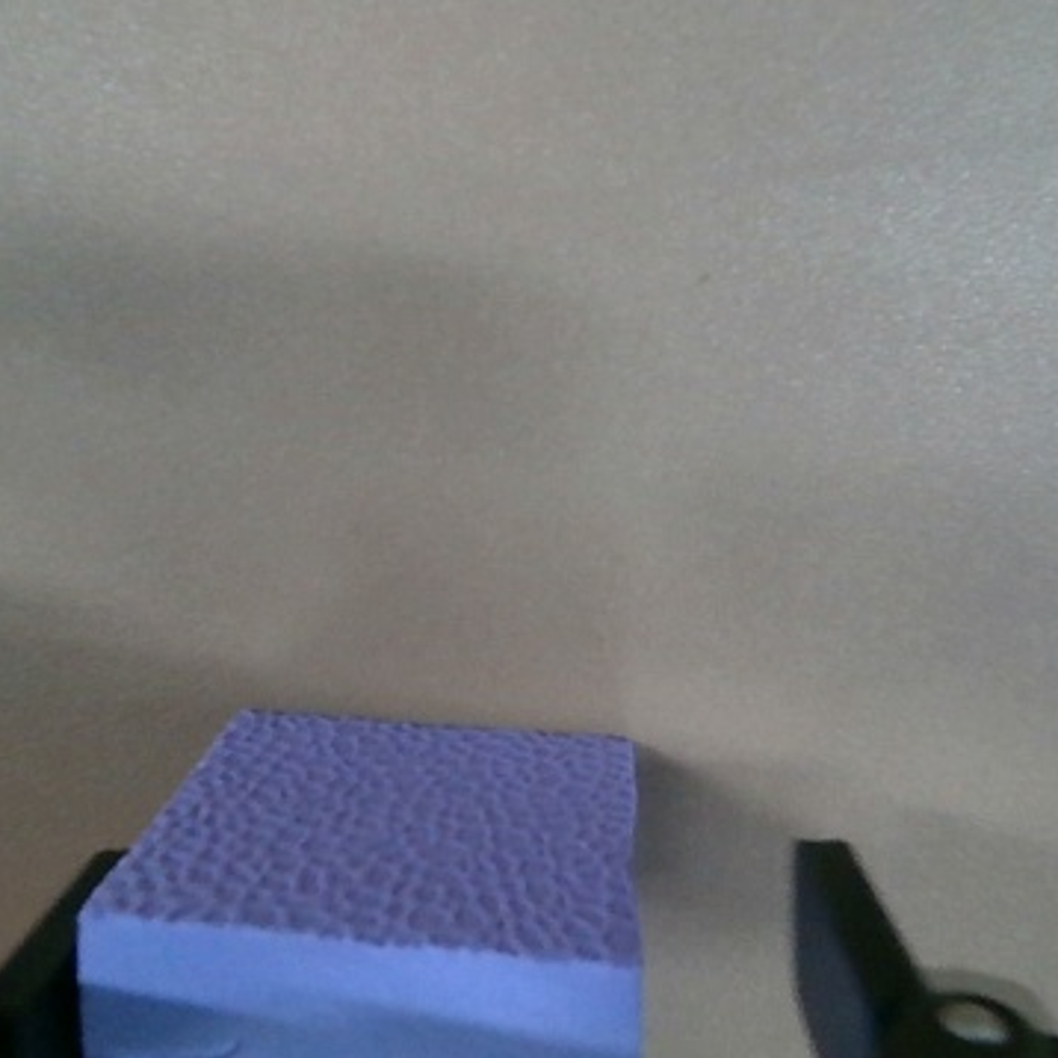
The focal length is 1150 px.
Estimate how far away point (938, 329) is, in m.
0.164
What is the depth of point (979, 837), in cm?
17.4
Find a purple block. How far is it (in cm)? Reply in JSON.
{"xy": [362, 944], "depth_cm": 11.4}
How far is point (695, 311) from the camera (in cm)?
16.4
